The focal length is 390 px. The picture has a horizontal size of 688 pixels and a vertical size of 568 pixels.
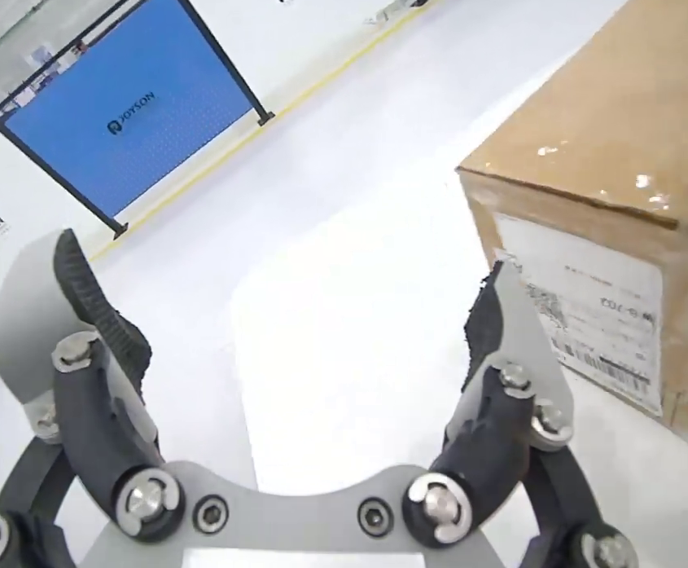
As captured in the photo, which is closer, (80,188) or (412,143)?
(412,143)

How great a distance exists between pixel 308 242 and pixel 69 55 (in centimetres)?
273.2

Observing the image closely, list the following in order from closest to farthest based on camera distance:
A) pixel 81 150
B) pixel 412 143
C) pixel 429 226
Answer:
pixel 429 226 → pixel 412 143 → pixel 81 150

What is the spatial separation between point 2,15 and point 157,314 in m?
7.925

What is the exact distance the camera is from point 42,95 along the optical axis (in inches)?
83.37

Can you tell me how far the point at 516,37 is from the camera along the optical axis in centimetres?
184.8

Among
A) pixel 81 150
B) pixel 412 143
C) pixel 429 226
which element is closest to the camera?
pixel 429 226

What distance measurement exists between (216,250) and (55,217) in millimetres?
1608

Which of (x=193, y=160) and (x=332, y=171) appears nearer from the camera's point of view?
(x=332, y=171)

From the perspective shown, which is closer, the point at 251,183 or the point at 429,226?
the point at 429,226

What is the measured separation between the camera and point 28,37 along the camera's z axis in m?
5.814

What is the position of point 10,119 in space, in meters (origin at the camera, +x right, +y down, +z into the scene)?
(-2.156, -1.054, 2.118)

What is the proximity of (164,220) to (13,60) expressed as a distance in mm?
6948

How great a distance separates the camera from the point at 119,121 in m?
2.378

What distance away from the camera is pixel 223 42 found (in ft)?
7.684

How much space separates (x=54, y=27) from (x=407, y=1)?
7.164 meters

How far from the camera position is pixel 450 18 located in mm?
2284

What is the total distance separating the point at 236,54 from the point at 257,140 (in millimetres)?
606

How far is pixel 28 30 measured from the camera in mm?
5769

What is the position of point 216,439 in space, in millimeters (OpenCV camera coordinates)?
(-425, 520, 1302)

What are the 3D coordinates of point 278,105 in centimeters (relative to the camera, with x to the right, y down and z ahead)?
(-47.1, -130.0, 270.8)

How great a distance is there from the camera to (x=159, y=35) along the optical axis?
218.4cm

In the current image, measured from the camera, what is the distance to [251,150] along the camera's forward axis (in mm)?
2471
